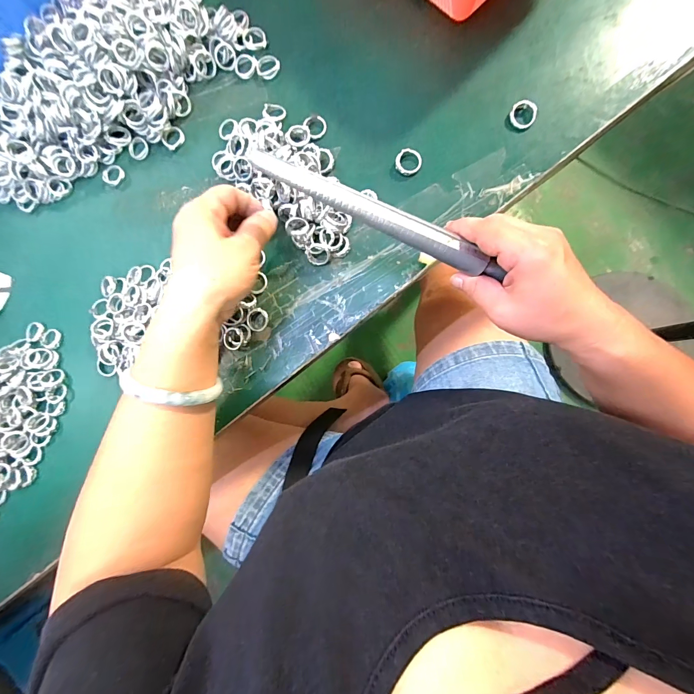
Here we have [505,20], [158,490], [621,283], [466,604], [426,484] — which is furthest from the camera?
[621,283]

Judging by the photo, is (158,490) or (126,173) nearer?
(158,490)

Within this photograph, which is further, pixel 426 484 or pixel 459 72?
pixel 459 72

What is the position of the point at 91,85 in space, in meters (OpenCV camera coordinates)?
(-0.248, -0.253, 0.325)

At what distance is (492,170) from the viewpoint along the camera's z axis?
0.957 feet

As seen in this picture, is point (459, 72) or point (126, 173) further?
point (126, 173)

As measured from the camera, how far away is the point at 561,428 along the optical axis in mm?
190

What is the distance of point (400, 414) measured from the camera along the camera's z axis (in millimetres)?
299

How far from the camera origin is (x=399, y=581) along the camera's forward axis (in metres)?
0.154

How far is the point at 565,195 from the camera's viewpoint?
93.8 centimetres

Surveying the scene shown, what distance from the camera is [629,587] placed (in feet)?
0.431

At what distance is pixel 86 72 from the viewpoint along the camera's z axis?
32.8cm

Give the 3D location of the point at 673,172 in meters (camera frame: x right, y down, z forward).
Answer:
(0.874, -0.468, 0.898)

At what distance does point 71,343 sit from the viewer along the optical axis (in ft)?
1.148

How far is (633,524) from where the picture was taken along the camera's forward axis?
14.4cm

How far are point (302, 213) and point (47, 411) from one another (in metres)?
0.327

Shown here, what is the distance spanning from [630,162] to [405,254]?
108.4cm

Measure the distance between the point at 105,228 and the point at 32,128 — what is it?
5.11 inches

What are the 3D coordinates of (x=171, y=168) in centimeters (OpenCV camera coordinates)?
(-18.4, -18.6, 35.0)

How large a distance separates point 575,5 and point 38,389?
0.616 m

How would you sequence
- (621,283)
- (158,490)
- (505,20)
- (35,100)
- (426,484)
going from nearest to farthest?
(426,484), (158,490), (505,20), (35,100), (621,283)

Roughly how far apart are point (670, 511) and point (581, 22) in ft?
1.260

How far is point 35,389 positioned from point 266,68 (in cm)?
39.7
